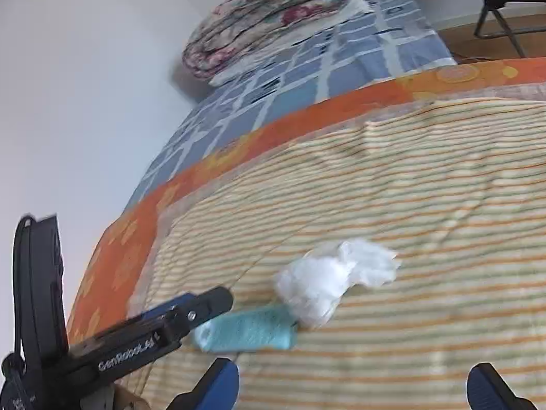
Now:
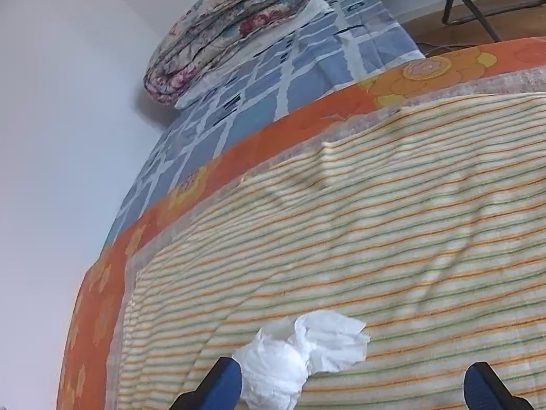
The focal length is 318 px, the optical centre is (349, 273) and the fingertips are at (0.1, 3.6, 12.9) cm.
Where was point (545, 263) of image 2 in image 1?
[540, 221]
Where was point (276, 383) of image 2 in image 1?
[322, 287]
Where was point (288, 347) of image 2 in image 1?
[334, 261]
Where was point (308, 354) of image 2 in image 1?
[350, 269]
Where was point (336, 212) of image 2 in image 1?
[375, 174]
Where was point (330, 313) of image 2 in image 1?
[368, 242]
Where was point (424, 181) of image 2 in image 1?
[450, 157]
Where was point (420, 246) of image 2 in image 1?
[443, 202]
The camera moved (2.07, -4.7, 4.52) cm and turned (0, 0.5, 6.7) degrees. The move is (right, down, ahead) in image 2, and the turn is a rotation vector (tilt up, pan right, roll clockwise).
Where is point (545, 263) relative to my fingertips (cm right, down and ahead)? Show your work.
Match in image 1: (540, 221)
Lens distortion: too large to triangulate
Estimated depth ≈ 15.0 cm
Right of the camera ≈ 10.7 cm
Down from the camera ≈ -0.6 cm
Offset = (right, down, depth) - fingertips = (10.7, -0.6, 15.0) - (0.1, 3.6, 12.9) = (10.6, -4.2, 2.1) cm
Would the fingertips close on that exact spot? no
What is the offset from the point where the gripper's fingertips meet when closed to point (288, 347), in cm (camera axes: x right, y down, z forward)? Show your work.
Match in image 1: (334, 261)
Lens distortion: small
Without the rotation = (334, 261) rotated by (0, -0.5, -6.7) degrees = (330, 263)
Disparity in y = 263 - 347 = -84 px
Pixels from centre = 263 - 273 = -10 px
Depth = (focal length × move down - pixels from centre × move ahead) / disparity = (318 × (-4.7) - (-10) × 4.52) / (-84) = (-1494.6 - (-45.2)) / (-84) = -1449.4 / (-84) = 17.3 cm
Right of the camera ≈ -3.4 cm
Down from the camera ≈ 4.1 cm
Offset = (right, down, depth) - fingertips = (-3.4, 4.1, 17.3) - (0.1, 3.6, 12.9) = (-3.5, 0.5, 4.4) cm
Would the fingertips close on that exact spot? no
